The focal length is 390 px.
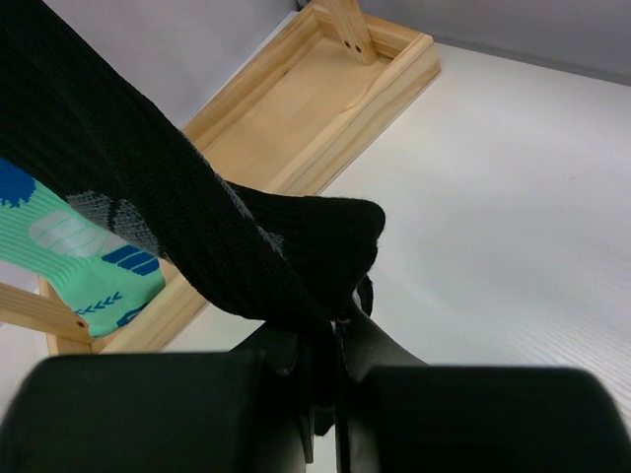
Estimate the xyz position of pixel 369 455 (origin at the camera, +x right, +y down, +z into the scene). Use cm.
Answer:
(0.4, 2.0, 3.5)

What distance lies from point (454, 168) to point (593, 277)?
15.5cm

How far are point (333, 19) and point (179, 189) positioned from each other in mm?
474

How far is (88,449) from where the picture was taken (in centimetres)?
3.0

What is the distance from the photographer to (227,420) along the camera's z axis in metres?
0.031

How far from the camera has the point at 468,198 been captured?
1.181 ft

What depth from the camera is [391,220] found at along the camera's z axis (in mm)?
387

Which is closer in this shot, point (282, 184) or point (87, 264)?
point (87, 264)

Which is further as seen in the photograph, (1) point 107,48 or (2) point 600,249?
(1) point 107,48

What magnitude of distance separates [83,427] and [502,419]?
3.4 cm

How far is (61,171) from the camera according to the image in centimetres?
9.8

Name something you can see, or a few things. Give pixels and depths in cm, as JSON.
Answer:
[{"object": "mint-green sock", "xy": [74, 251], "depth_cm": 32.1}]

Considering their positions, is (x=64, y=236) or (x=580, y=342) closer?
(x=580, y=342)

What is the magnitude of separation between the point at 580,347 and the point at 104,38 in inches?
26.94

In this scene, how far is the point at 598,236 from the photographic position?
0.296 meters

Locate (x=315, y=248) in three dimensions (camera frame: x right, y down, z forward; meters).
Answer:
(-0.002, 0.004, 0.116)

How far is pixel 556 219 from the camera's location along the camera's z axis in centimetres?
31.6

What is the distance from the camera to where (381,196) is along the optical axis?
1.332 ft
